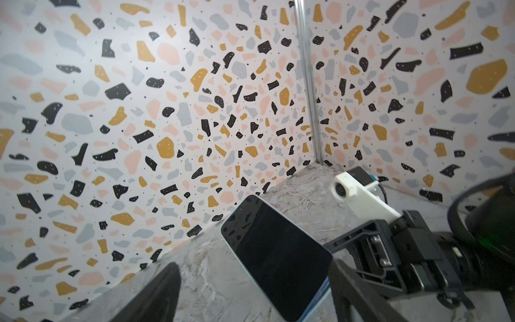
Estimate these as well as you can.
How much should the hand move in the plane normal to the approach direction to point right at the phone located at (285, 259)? Move 3.3 cm to the right and 8.3 cm down.
